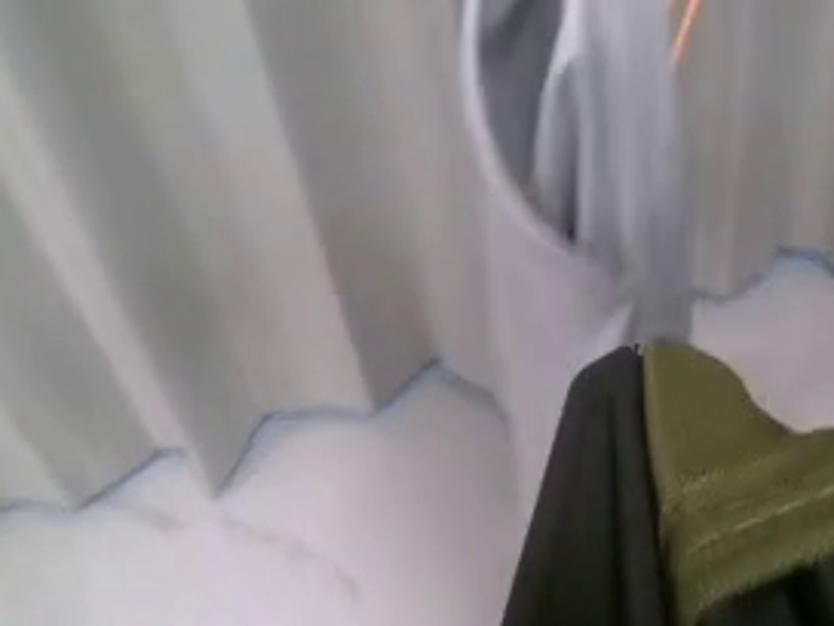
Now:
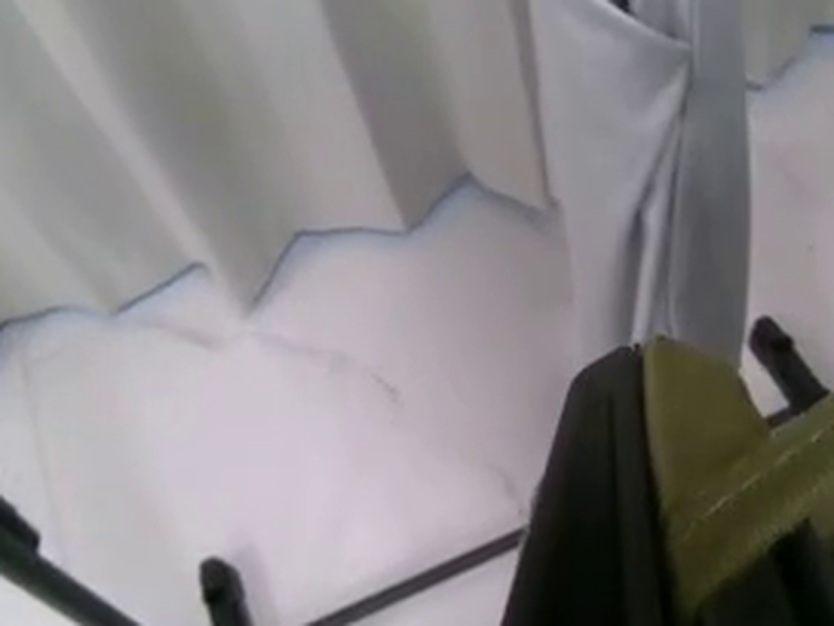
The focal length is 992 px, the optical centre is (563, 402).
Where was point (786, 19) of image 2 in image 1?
[749, 241]
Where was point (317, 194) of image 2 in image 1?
[289, 376]
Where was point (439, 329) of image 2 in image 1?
[402, 522]
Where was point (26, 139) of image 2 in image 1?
[8, 316]
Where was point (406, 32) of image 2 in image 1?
[389, 235]
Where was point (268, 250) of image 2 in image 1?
[238, 431]
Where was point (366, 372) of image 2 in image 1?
[324, 562]
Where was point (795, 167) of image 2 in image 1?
[760, 379]
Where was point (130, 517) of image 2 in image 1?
out of view
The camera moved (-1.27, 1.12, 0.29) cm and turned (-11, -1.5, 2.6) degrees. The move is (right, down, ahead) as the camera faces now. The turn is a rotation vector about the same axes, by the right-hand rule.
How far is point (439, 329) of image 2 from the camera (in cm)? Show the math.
In image 1: (402, 522)
Lens distortion: small
Corrected for the turn = (402, 522) rotated by (11, 1.5, -2.6) degrees = (431, 337)
Shift in x = 431 - 439 = -8 px, too small to triangulate
Estimated depth: about 128.2 cm
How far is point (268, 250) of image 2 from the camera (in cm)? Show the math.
In image 1: (238, 431)
Lens distortion: small
Corrected for the turn = (238, 431) rotated by (11, 1.5, -2.6) degrees = (260, 254)
Shift in x = 260 - 268 = -8 px, too small to triangulate
Estimated depth: about 131.3 cm
